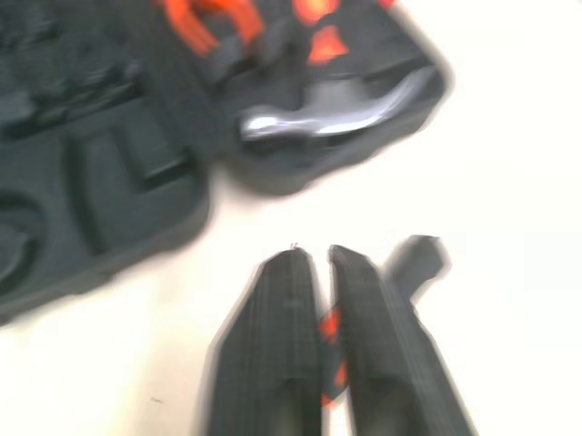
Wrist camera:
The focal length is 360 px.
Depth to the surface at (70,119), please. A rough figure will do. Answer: 189 mm
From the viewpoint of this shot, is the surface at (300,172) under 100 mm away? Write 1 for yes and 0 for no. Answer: 0
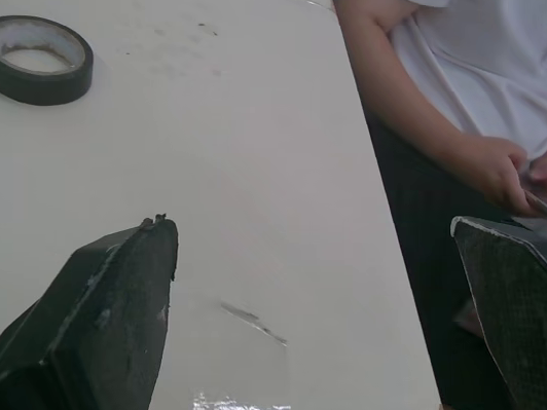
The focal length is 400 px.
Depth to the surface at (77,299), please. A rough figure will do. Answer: 61 mm
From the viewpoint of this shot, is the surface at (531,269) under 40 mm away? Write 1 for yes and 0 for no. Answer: 0
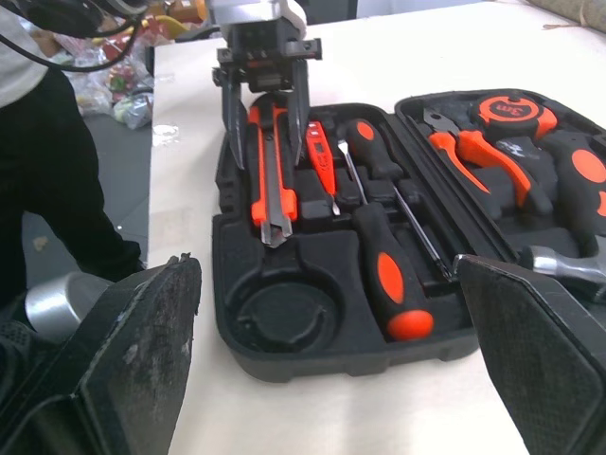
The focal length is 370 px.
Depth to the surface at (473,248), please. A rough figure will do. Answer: 201 mm
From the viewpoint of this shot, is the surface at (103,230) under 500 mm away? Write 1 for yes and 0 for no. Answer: 0
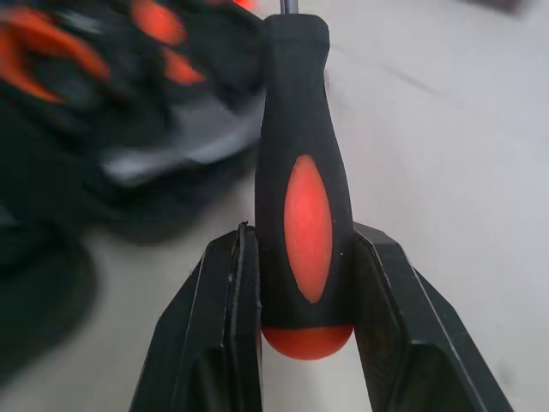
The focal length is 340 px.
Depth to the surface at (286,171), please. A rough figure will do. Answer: 82 mm
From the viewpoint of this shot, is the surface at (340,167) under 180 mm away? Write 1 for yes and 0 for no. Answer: 1
